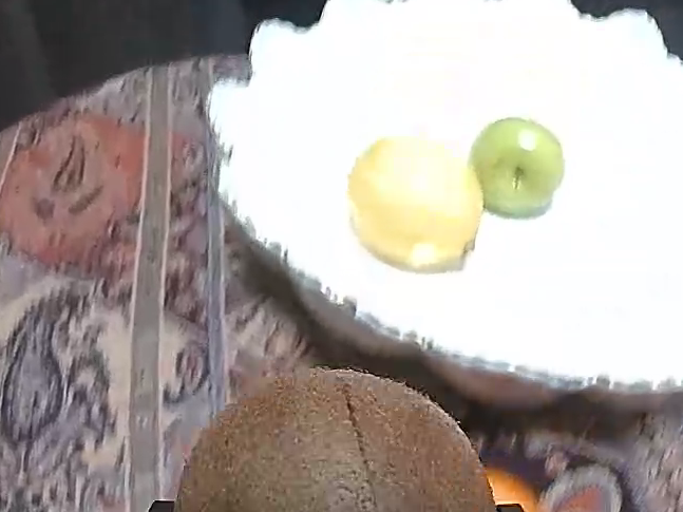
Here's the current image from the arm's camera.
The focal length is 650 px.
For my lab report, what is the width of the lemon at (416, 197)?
approx. 5.7 centimetres
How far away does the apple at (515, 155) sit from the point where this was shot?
approx. 28.3 centimetres
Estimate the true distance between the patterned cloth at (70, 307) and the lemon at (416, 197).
approx. 16.4 centimetres
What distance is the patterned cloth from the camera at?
approx. 28.6 centimetres
